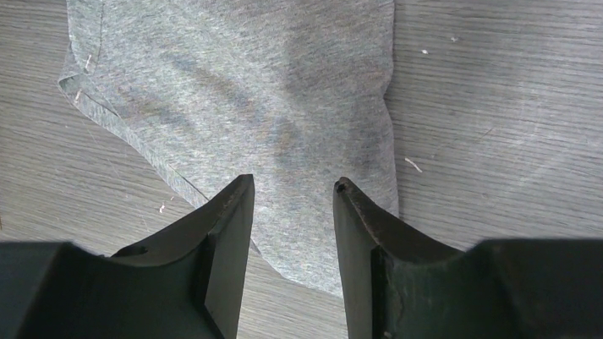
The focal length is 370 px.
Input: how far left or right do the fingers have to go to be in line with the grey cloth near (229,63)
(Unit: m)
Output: left 0.031 meters
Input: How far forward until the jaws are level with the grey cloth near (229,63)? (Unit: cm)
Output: around 6.2 centimeters
